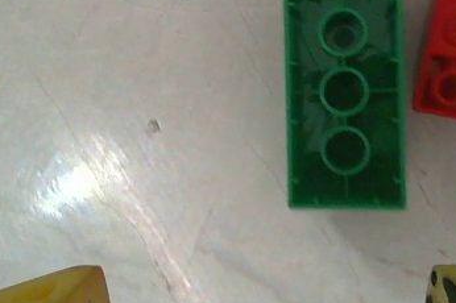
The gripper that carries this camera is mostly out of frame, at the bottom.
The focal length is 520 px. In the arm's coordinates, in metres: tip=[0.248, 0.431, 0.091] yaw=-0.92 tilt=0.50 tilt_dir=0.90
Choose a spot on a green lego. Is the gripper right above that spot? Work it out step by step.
Green lego: pixel (344, 90)
Going straight down, the gripper lands at: (295, 213)
Gap right in the image: about 0.015 m
Gap up in the image: about 0.038 m
Image right, in the arm's axes = (cos(yaw), sin(yaw)) = (cos(-0.92), sin(-0.92)) = (0.606, -0.796)
Image up, in the arm's axes = (-sin(yaw), cos(yaw)) = (0.796, 0.606)
Move = gap right * image right + gap up * image up = 0.015 * (0.606, -0.796) + 0.038 * (0.796, 0.606) = (0.039, 0.011) m
New position = tip + move = (0.248, 0.431) + (0.039, 0.011) = (0.287, 0.442) m
Length of the move = sqrt(0.039^2 + 0.011^2) = 0.041 m
Lined up (within 0.02 m)? 0.041 >= 0.02, so no
